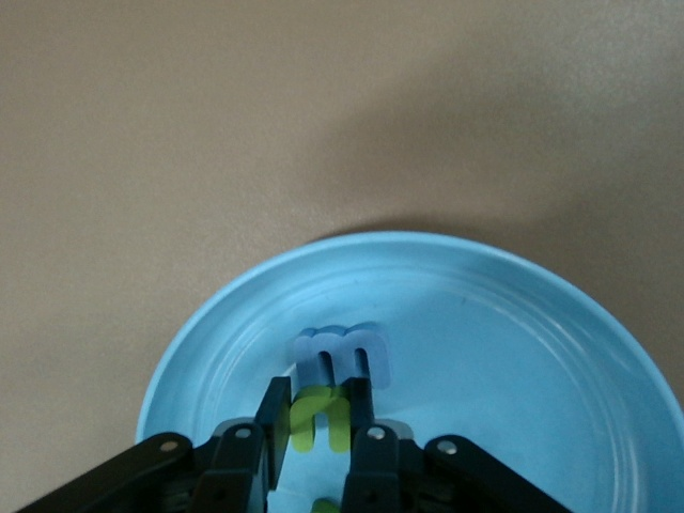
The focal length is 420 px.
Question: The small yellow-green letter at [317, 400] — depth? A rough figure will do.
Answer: 6 inches.

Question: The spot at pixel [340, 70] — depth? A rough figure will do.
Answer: 6 inches.

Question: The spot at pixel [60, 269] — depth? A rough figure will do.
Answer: 7 inches.

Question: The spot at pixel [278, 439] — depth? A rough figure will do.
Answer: 5 inches.

